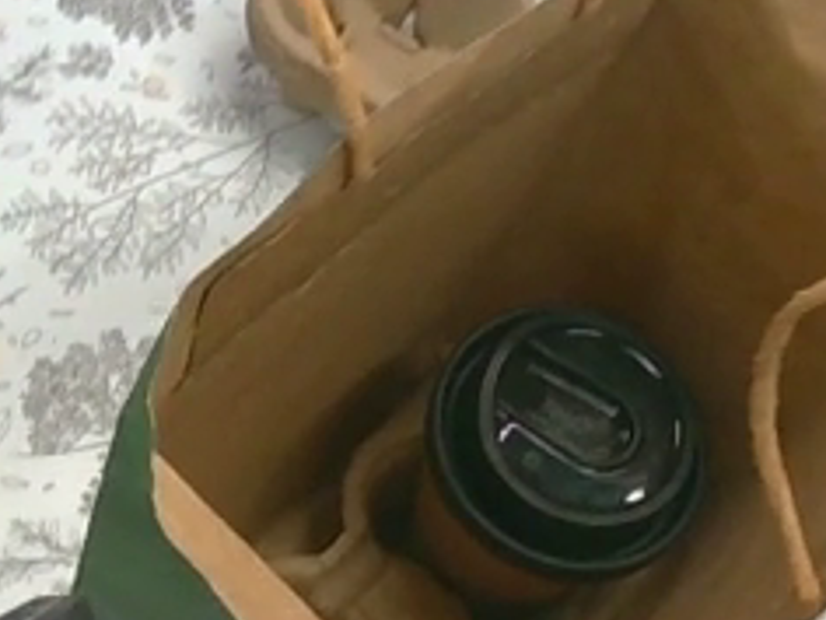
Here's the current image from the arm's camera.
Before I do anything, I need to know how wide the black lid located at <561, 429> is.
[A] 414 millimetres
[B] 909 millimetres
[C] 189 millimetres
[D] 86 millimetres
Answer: [D]
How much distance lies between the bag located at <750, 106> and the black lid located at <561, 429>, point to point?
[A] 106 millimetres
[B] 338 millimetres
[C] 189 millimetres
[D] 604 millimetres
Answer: [A]
